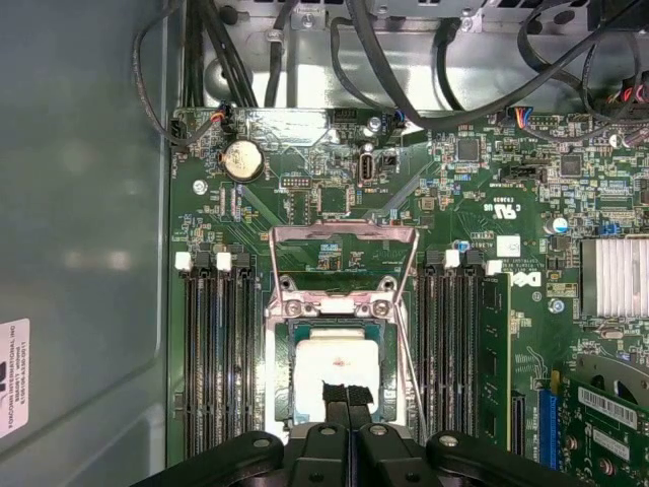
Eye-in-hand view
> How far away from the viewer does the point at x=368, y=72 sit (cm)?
23.4 centimetres
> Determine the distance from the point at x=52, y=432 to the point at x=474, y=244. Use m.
0.203 metres
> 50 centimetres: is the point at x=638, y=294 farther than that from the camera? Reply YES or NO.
NO
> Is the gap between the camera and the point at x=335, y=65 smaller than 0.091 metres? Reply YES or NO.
NO
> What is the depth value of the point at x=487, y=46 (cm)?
23.6 centimetres
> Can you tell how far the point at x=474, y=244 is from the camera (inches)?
8.7 inches
